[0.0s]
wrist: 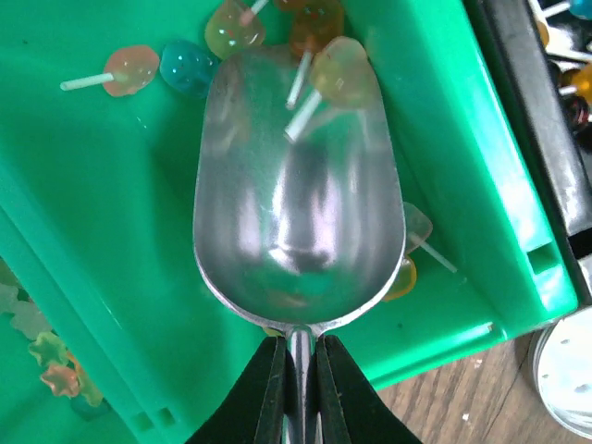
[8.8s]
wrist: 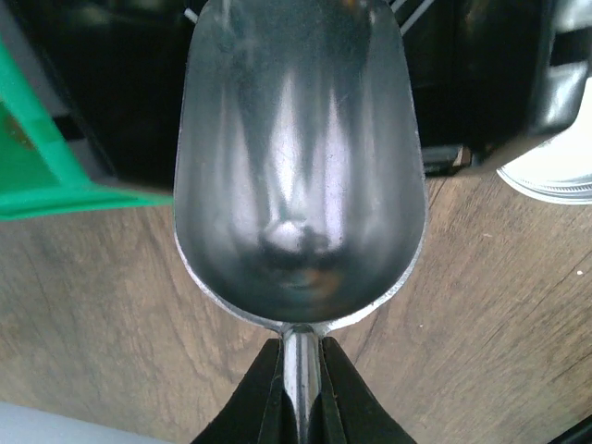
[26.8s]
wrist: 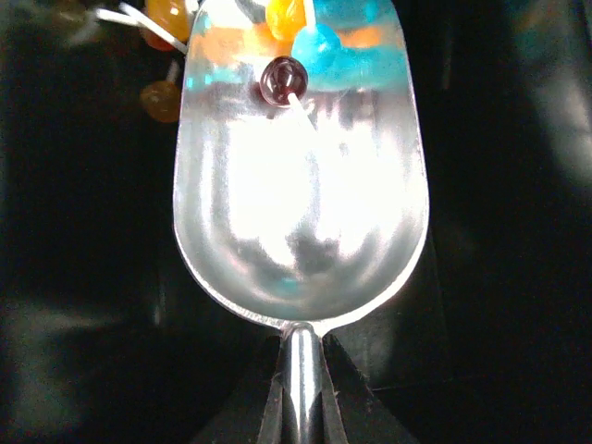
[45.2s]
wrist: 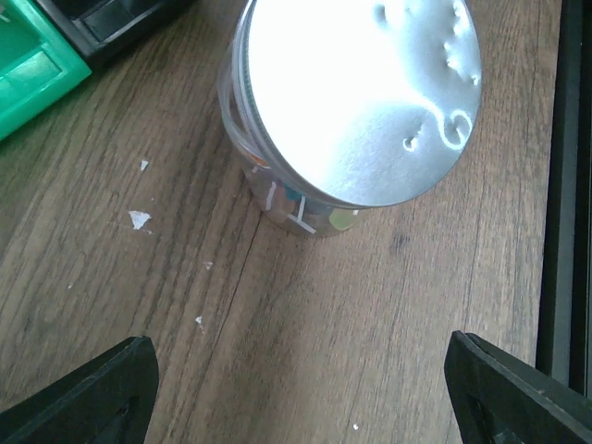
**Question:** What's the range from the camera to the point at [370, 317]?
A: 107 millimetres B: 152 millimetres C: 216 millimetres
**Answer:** C

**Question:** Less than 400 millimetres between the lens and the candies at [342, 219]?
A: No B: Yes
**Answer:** B

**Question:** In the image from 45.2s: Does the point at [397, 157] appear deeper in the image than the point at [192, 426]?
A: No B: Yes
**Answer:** A

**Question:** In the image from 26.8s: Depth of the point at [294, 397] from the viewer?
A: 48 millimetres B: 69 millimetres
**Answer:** B

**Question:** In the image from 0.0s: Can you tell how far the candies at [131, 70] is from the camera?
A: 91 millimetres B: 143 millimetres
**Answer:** B

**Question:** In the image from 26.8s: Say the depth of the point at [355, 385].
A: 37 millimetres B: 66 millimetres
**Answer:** B

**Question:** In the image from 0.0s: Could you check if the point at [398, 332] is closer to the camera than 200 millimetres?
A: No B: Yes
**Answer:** B

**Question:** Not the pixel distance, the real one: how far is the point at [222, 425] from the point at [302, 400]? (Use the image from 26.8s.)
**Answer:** 19 millimetres

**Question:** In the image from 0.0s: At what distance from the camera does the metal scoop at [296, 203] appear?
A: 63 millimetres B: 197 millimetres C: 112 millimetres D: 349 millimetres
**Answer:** C

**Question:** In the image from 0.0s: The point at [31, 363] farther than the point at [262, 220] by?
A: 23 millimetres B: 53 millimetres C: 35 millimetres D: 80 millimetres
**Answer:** D

